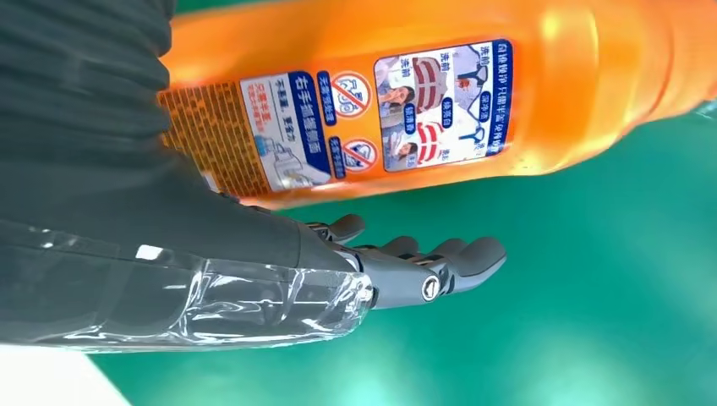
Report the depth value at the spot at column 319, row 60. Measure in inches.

5 inches

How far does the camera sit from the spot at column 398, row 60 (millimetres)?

115 millimetres

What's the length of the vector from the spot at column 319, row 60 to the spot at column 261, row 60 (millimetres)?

18 millimetres

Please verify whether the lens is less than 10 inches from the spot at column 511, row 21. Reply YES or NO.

YES

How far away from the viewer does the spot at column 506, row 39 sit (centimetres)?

12 centimetres

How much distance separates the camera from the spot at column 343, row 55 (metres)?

0.11 metres

